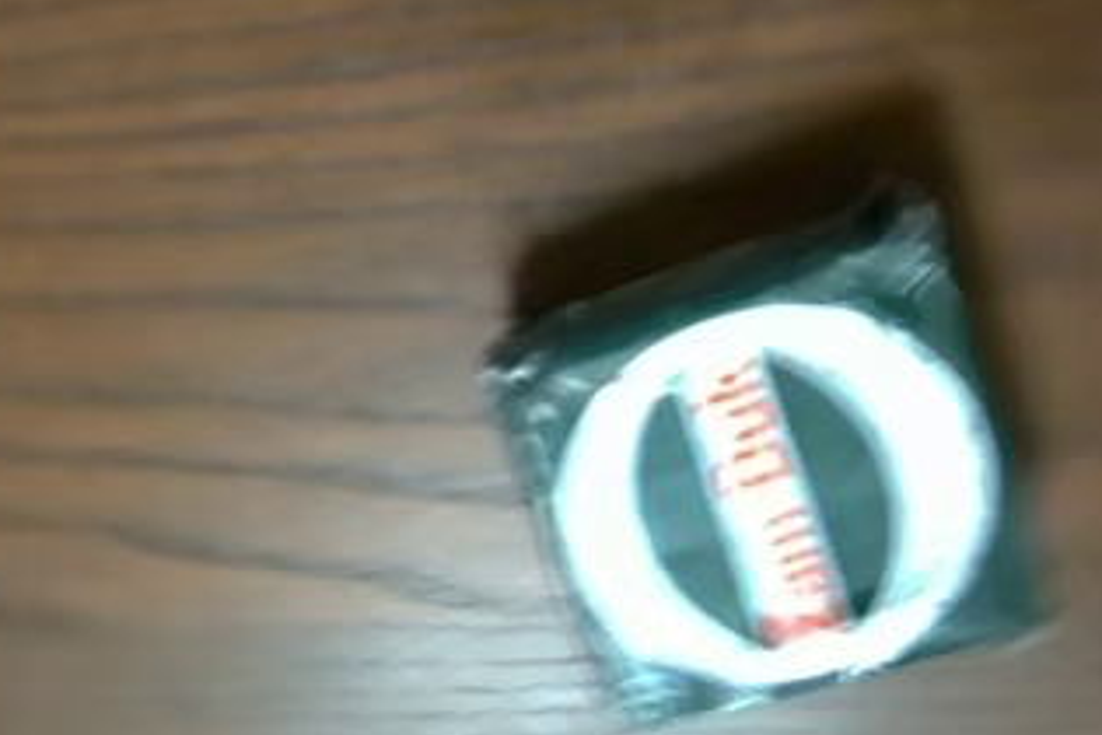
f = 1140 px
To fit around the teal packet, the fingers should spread 0.063 m.
